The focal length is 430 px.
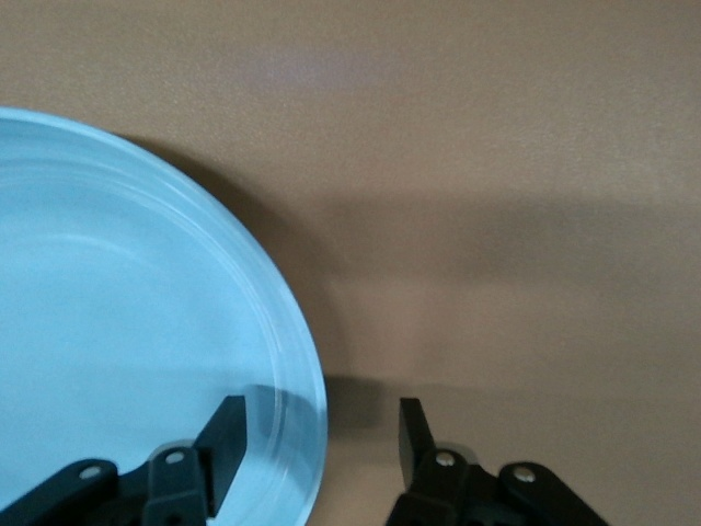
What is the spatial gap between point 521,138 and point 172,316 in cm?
13.9

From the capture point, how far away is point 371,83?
14.3 centimetres

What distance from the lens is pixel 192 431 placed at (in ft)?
0.530

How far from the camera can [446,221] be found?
0.153 metres

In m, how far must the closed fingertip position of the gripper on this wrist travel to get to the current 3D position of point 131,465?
0.079

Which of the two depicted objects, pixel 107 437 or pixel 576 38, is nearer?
pixel 576 38

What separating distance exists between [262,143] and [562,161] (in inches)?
4.16

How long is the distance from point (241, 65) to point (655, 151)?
14.7 centimetres

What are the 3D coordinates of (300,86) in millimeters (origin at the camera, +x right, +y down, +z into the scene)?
(-18, -61, 143)

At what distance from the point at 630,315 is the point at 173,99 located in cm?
18.4

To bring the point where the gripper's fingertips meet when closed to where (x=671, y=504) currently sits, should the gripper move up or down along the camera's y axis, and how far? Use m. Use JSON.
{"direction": "down", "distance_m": 0.041}

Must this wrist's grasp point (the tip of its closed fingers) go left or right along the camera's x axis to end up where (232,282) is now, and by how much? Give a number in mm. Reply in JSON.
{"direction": "left", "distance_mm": 31}

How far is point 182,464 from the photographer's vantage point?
0.111 meters

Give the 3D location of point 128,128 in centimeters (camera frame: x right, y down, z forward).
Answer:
(-7.8, -4.7, 14.6)

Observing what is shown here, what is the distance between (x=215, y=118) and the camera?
0.477 ft

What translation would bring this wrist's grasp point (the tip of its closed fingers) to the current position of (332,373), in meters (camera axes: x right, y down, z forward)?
(0.003, -0.018, 0.001)

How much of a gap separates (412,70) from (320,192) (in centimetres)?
5.1

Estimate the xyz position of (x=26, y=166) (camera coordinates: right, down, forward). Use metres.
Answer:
(-0.106, -0.032, 0.136)

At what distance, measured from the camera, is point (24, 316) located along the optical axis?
0.153 meters

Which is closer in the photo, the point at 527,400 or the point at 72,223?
the point at 72,223

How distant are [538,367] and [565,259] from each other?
0.044 metres

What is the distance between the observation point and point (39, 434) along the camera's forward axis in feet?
0.534

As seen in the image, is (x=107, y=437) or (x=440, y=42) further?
(x=107, y=437)

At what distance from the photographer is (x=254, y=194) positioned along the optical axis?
15.1 centimetres

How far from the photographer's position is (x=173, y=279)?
149mm
